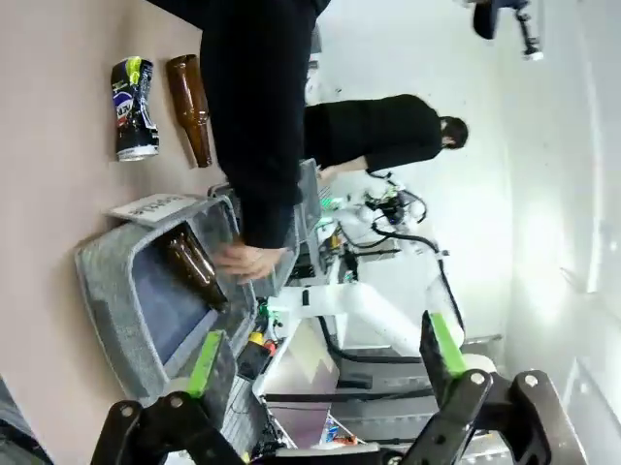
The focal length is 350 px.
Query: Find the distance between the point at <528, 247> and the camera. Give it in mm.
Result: roughly 2998 mm
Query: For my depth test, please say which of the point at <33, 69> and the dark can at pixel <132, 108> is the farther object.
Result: the dark can at pixel <132, 108>
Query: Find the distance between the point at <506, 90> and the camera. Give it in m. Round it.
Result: roughly 2.81 m
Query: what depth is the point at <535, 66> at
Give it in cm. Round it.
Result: roughly 213 cm
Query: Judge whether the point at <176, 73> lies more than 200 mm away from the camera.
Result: yes
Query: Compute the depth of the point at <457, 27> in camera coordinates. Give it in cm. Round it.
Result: roughly 284 cm
